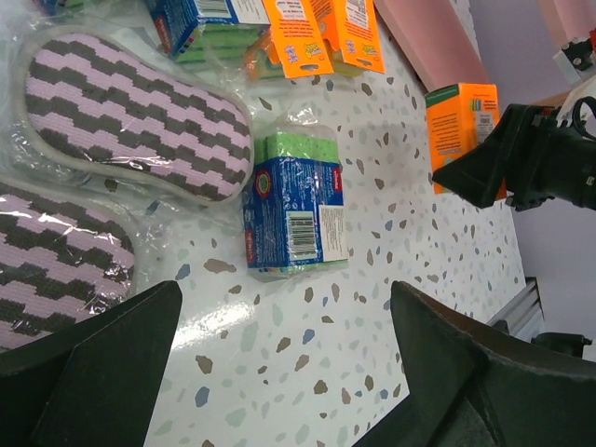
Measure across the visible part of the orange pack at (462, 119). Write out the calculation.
Physical size ≈ 7.2 cm
Endpoints: (459, 84), (466, 152)
Apparent size = √((466 - 459)² + (152 - 84)²) = 68 px
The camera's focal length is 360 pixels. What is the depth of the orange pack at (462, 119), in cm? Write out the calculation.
Distance = focal length · physical size / apparent size = 360 · 7.2 / 68 = 38.1 cm
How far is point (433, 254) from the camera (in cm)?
54.5
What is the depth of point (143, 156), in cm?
23.5
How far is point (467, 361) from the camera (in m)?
0.081
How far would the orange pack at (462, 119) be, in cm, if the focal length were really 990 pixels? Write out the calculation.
Distance = focal length · physical size / apparent size = 990 · 7.2 / 68 = 104.8 cm
